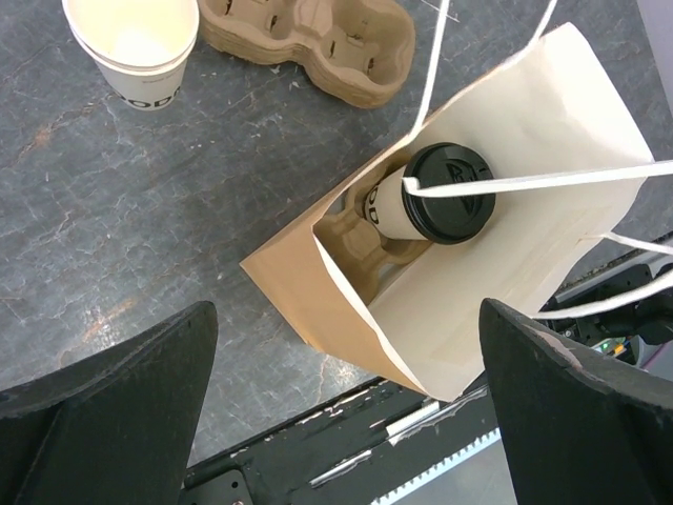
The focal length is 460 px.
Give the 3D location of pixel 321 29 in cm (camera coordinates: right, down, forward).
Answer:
(-1.4, -21.1, 43.1)

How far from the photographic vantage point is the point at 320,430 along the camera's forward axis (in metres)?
0.474

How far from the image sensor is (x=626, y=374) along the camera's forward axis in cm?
8.4

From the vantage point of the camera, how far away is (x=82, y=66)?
43.0cm

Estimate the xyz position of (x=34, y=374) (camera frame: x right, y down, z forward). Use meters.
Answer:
(-0.262, 0.105, 0.399)

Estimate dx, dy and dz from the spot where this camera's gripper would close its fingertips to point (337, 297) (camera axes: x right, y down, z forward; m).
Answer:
(-0.003, 0.003, 0.079)

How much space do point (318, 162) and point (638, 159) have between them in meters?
0.305

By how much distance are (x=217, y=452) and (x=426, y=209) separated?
0.305 m

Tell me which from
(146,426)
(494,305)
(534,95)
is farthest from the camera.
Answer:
(534,95)

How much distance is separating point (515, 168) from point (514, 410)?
0.301 m

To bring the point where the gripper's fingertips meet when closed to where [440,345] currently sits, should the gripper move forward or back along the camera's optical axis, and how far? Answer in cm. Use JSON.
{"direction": "forward", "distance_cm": 12.2}

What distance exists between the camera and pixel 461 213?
388 millimetres

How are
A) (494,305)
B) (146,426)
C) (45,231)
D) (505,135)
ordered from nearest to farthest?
(146,426) < (494,305) < (505,135) < (45,231)

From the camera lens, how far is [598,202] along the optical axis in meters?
0.299

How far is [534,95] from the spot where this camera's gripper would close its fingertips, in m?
0.248

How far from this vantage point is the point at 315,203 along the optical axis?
0.492 m

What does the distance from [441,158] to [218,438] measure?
0.335 meters

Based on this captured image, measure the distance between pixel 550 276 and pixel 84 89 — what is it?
1.414ft

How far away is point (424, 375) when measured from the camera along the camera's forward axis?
0.796ft

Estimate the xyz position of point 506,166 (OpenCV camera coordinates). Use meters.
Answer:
(0.145, -0.073, 0.381)

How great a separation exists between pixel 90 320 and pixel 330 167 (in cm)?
27.9

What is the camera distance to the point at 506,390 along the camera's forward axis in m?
0.121

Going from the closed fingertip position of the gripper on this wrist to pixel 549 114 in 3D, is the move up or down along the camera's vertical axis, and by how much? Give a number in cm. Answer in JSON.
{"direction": "up", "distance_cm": 11.7}

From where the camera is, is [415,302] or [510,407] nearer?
[510,407]

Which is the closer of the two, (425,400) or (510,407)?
(510,407)

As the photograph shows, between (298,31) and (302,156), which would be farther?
(302,156)

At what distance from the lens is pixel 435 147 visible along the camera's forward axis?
1.271 ft
